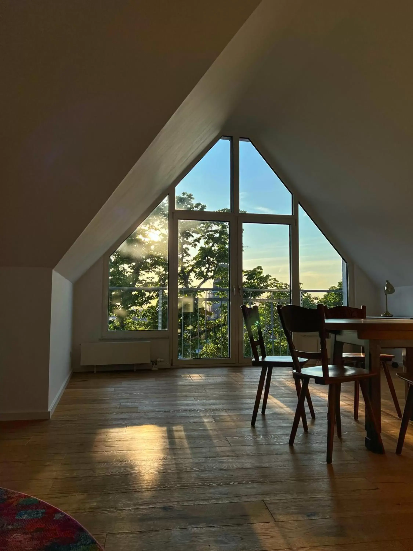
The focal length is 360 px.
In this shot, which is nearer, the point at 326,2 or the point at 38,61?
the point at 38,61

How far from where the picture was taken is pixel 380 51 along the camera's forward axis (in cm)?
292

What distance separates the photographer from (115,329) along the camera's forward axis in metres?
4.90

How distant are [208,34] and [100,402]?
2.86 m

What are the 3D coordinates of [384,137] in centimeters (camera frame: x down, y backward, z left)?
(-135, -355, -174)

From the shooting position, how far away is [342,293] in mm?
5738

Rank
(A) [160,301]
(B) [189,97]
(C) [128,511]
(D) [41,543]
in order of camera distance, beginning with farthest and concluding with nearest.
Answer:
(A) [160,301] → (B) [189,97] → (C) [128,511] → (D) [41,543]

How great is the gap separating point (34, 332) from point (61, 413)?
26.7 inches

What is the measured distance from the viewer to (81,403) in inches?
125

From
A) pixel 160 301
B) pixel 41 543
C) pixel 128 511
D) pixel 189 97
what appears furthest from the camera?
pixel 160 301

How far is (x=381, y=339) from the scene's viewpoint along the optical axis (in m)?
2.13

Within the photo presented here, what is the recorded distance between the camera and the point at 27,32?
1479 mm

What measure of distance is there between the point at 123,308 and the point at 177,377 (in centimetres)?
128

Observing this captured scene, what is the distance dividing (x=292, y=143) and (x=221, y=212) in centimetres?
134

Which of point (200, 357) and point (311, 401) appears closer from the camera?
point (311, 401)

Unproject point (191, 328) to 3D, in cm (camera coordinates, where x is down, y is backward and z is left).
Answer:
(75, -514, 22)

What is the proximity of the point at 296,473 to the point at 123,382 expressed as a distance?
264 cm

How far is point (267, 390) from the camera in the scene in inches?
109

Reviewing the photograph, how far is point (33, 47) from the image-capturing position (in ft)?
5.03

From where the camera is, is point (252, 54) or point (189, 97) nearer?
point (189, 97)

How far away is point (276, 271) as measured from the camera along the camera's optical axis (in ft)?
18.0

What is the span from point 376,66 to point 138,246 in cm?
342

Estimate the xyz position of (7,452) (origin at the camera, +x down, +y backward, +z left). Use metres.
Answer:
(1.02, -2.08, 1.15)
